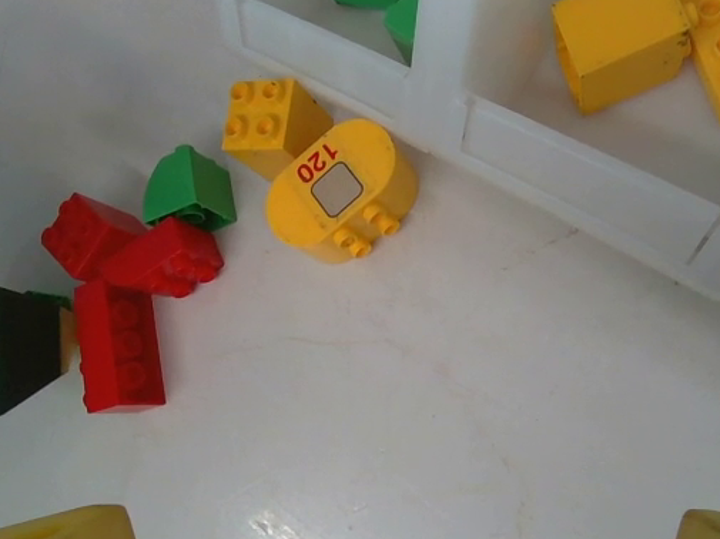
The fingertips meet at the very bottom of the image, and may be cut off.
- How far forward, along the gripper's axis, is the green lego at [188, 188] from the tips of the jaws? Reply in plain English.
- Around 19 cm forward.
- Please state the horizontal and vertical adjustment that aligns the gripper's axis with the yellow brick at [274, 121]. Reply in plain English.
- 5 cm left and 5 cm up in the gripper's own frame.
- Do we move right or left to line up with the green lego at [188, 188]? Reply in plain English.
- I'd say left.
